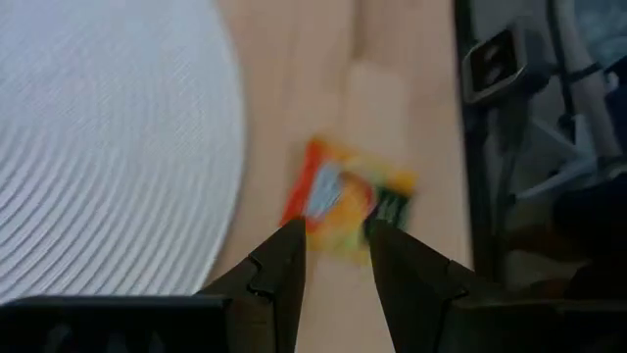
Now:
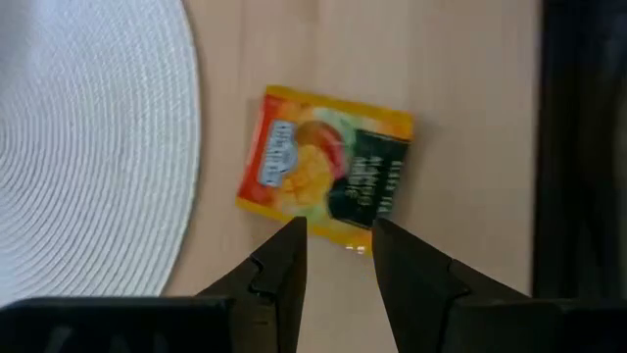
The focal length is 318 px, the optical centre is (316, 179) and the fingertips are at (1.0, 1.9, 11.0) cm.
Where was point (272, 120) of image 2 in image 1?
[316, 165]
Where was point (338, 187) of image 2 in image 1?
[367, 223]
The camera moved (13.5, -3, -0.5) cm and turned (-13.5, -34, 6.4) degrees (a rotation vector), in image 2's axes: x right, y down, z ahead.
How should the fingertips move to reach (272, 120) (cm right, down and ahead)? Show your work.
Match in image 1: (316, 165)
Lens distortion: small
Without the rotation = (316, 165) rotated by (13.5, 34, -6.4) degrees = (529, 61)
Parallax in x = 529 - 272 = 257 px
Pixels from centre = 529 - 316 = 213 px
Depth = (focal length * move right - pixels from centre * move ahead) / parallax = (318 * 13.5 - 213 * (-0.5)) / 257 = (4293 - (-106.5)) / 257 = 4399.5 / 257 = 17.1 cm
Right of the camera = (x - centre x) * depth / focal length = (272 - 316) * 17.1 / 318 = -2.4 cm
Down from the camera = (y - centre y) * depth / focal length = (120 - 179) * 17.1 / 318 = -3.2 cm
From the fingertips = (right, down, depth) - fingertips = (-2.4, -3.2, 17.1) - (1.0, 1.9, 11.0) = (-3.4, -5.1, 6.1) cm
Between the fingers? no
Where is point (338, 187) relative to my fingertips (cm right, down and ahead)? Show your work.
Match in image 1: (367, 223)
Lens distortion: small
Without the rotation = (367, 223) rotated by (13.5, 34, -6.4) degrees = (616, 126)
Parallax in x = 616 - 338 = 278 px
Pixels from centre = 616 - 316 = 300 px
Depth = (focal length * move right - pixels from centre * move ahead) / parallax = (318 * 13.5 - 300 * (-0.5)) / 278 = (4293 - (-150)) / 278 = 4443 / 278 = 16.0 cm
Right of the camera = (x - centre x) * depth / focal length = (338 - 316) * 16.0 / 318 = 1.1 cm
Down from the camera = (y - centre y) * depth / focal length = (187 - 179) * 16.0 / 318 = 0.4 cm
From the fingertips = (right, down, depth) - fingertips = (1.1, 0.4, 16.0) - (1.0, 1.9, 11.0) = (0.1, -1.5, 5.0) cm
Between the fingers? no
